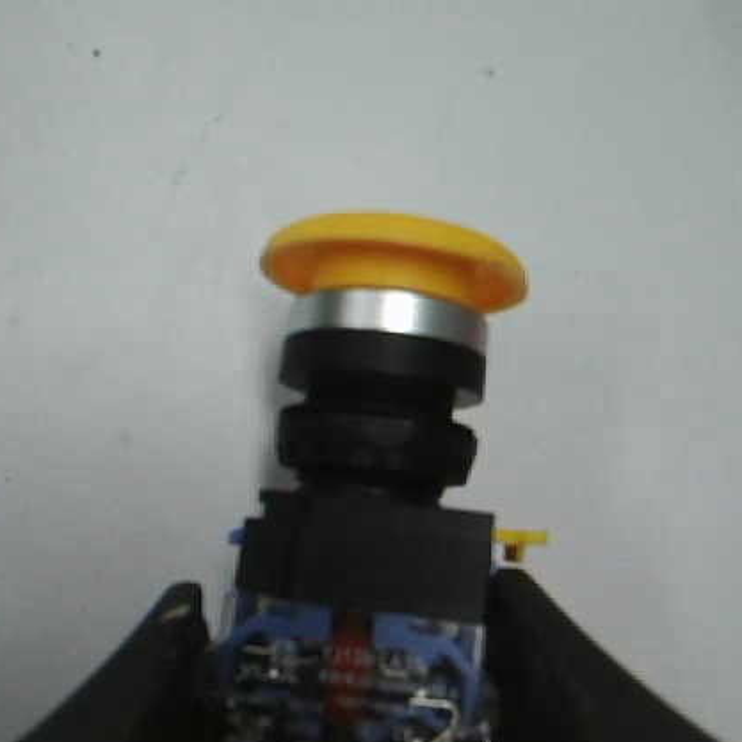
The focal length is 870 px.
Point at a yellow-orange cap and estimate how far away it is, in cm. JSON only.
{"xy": [440, 258], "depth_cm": 11.1}
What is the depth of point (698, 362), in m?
0.176
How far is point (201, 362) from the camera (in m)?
0.156
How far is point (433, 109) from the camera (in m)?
0.167
